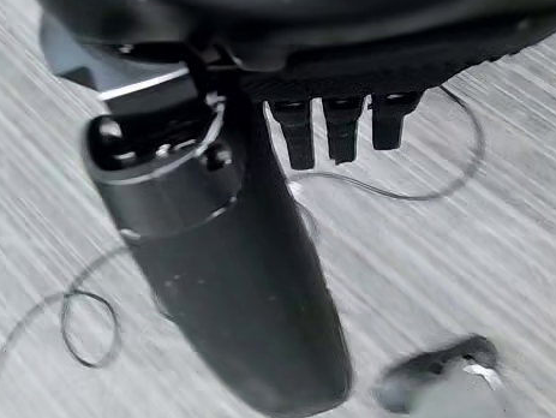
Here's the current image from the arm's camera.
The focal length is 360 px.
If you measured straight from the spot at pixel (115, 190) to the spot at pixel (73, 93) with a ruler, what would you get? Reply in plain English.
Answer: About 84.8 centimeters.
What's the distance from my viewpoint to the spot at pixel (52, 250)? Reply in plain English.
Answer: Estimated at 75.2 centimeters.
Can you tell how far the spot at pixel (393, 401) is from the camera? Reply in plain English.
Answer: Maybe 58.2 centimeters.
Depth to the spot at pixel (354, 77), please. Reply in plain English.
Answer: Approximately 6.7 centimeters.
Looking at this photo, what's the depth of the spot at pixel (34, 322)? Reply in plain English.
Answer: The spot at pixel (34, 322) sits about 74.7 centimeters away.
